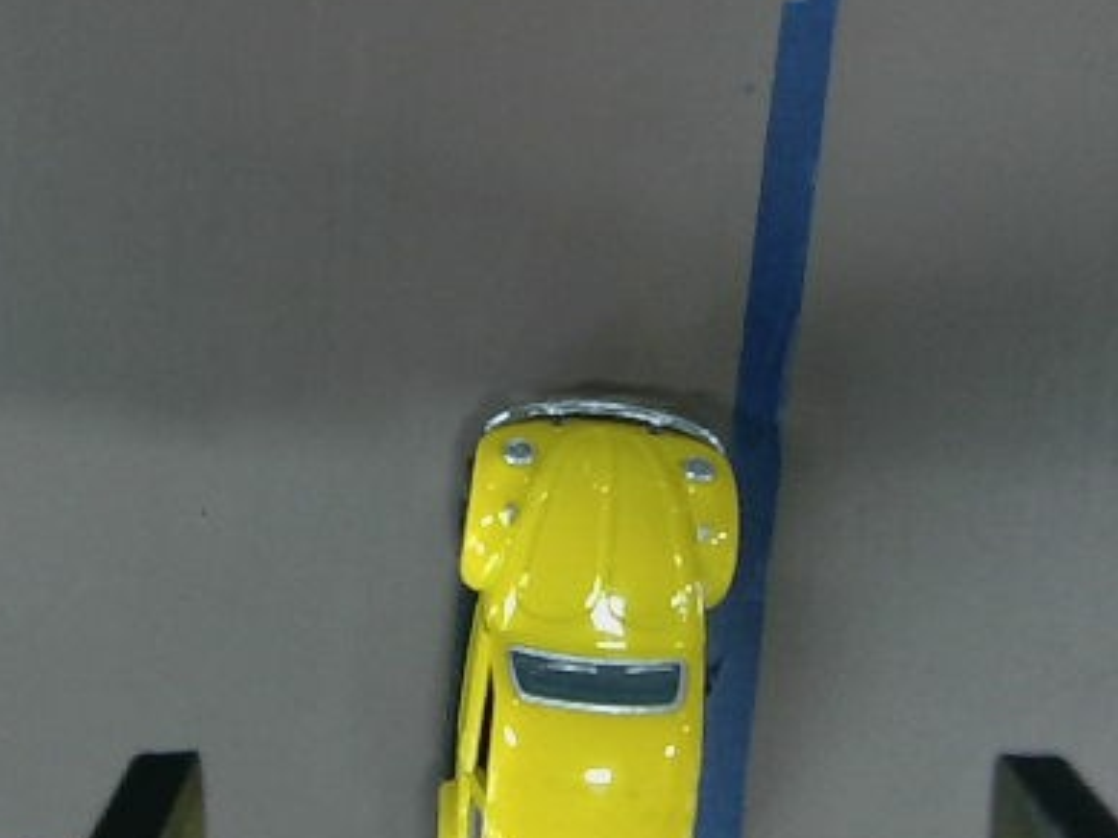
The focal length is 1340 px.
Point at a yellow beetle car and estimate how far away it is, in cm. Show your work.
Pixel: (603, 508)
Edge pixels: (463, 689), (701, 710)
Size in pixels = √((701 - 463)² + (710 - 689)²) = 239 px
True size ≈ 4.1 cm
Depth = focal length · true size / size in pixels = 1340 · 4.1 / 239 = 23.0 cm
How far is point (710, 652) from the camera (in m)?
0.25
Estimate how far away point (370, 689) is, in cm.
25.4
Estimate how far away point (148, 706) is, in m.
0.25
